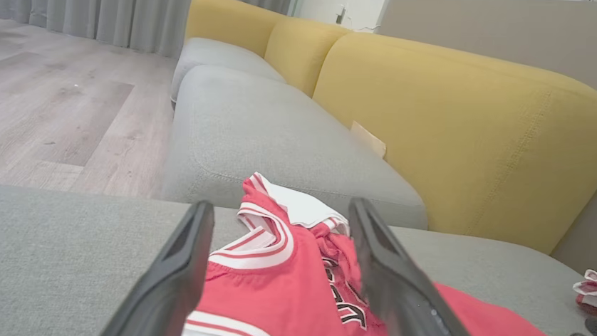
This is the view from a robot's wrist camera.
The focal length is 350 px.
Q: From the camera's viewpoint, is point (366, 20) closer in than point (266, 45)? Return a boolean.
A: true
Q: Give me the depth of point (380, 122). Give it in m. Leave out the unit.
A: 1.13
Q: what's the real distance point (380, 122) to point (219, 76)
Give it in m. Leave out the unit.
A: 0.62
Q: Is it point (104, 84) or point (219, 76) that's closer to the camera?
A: point (219, 76)
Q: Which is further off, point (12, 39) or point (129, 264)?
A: point (12, 39)
